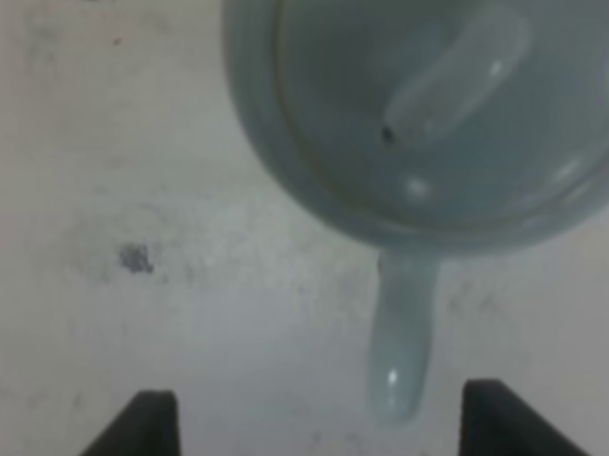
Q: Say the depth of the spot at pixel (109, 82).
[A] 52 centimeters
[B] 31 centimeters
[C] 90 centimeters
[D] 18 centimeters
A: D
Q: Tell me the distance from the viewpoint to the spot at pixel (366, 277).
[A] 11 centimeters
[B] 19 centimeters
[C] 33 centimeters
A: B
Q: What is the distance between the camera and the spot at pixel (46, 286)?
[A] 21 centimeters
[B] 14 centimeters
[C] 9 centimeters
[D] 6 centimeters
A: A
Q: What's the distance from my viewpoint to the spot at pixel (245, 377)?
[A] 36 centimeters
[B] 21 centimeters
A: B
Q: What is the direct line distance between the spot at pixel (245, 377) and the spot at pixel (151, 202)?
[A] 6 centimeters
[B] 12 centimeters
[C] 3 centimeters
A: A
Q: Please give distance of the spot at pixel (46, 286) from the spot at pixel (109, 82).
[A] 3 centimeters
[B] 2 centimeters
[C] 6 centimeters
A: C
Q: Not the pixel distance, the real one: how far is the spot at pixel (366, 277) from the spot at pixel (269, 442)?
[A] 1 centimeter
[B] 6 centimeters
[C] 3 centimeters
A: B
